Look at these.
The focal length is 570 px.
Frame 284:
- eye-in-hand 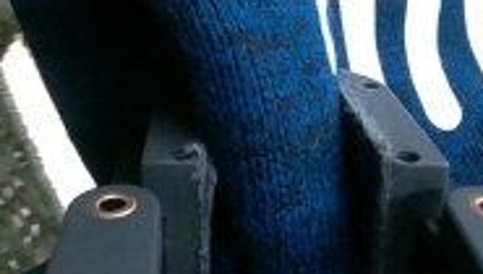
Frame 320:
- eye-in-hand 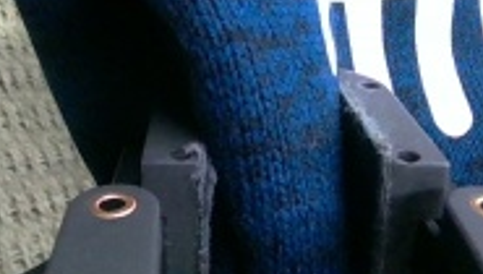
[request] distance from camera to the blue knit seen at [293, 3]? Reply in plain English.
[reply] The blue knit seen at [293, 3] appears at a camera distance of 0.085 m.
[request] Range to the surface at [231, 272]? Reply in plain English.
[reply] The depth of the surface at [231, 272] is 0.088 m.
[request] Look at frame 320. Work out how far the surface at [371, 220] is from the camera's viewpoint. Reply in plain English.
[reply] The camera sees the surface at [371, 220] at a depth of 0.080 m.
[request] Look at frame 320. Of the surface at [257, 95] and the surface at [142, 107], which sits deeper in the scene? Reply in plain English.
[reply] From the camera's viewpoint, the farther of the surface at [257, 95] and the surface at [142, 107] is the surface at [142, 107].
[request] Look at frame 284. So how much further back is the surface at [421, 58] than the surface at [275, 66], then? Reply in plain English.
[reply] From the viewpoint, the surface at [421, 58] is farther than the surface at [275, 66] by approximately 0.065 m.
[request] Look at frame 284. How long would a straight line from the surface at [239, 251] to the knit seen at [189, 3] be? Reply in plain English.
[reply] Between the surface at [239, 251] and the knit seen at [189, 3], the distance is 0.038 m.
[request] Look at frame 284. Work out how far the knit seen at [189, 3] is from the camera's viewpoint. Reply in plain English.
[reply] The knit seen at [189, 3] is at a depth of 0.077 m.
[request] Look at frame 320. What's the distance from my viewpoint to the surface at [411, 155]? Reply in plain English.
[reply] The surface at [411, 155] is at a depth of 0.077 m.
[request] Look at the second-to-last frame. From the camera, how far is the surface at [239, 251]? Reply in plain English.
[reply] The camera sees the surface at [239, 251] at a depth of 0.087 m.
